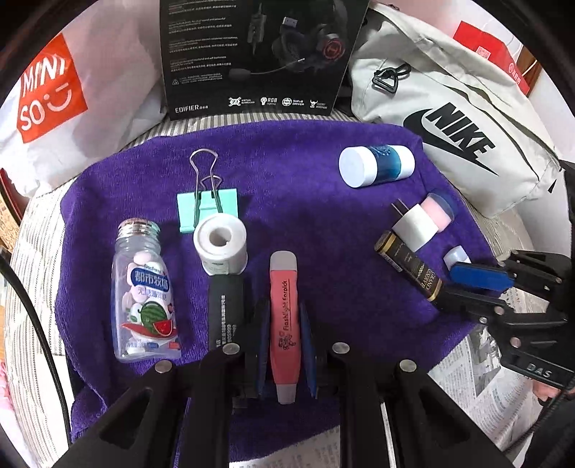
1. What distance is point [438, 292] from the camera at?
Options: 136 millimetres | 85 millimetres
136 millimetres
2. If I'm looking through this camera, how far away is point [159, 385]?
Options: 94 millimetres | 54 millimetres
54 millimetres
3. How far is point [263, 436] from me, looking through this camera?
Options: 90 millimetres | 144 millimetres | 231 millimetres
90 millimetres
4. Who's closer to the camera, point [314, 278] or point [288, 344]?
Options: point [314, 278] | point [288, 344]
point [288, 344]
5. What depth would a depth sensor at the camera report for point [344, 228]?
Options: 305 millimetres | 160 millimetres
160 millimetres
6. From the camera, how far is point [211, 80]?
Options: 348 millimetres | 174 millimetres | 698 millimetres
174 millimetres
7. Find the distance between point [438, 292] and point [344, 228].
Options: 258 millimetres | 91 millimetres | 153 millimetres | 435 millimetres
91 millimetres
